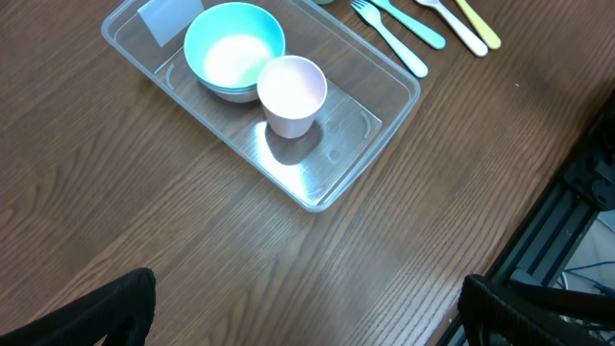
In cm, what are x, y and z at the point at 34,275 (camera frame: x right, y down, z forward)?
(-32.0, 11.9, 36.1)

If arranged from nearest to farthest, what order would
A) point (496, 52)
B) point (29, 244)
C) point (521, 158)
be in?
point (29, 244) → point (521, 158) → point (496, 52)

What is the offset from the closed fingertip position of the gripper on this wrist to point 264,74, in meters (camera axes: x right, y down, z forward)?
(-0.046, -0.141, 0.241)

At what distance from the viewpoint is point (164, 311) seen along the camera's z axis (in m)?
0.358

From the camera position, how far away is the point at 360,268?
37.9cm

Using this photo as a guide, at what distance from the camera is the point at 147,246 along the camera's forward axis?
0.374 m

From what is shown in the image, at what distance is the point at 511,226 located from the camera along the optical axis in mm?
400

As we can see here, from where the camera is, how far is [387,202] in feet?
1.315

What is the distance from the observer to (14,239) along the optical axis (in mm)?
369

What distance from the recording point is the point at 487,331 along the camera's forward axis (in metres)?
0.081

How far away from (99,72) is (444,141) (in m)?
0.484

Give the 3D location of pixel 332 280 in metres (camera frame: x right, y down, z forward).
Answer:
(0.028, 0.128, 0.375)

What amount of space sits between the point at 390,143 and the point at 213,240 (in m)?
0.260

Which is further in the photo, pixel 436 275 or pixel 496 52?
pixel 496 52

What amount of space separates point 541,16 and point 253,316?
23.80 inches

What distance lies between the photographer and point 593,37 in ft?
1.559

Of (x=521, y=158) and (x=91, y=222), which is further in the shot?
(x=521, y=158)

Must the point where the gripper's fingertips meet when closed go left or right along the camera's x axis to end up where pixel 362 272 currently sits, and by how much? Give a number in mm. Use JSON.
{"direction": "right", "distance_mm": 67}

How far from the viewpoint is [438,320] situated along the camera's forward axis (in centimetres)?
36.9

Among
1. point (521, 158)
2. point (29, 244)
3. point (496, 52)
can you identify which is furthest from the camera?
point (496, 52)

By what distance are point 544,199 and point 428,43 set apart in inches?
10.46

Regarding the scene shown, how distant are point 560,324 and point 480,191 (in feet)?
1.270

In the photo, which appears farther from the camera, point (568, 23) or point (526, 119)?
point (568, 23)

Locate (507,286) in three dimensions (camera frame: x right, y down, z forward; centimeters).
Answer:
(23.5, 13.3, 36.4)

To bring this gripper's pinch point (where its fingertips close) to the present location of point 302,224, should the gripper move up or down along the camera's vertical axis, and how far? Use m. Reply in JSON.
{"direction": "down", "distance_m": 0.029}

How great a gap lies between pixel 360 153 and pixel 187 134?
230 mm

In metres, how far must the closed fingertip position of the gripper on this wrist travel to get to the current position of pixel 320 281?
0.295
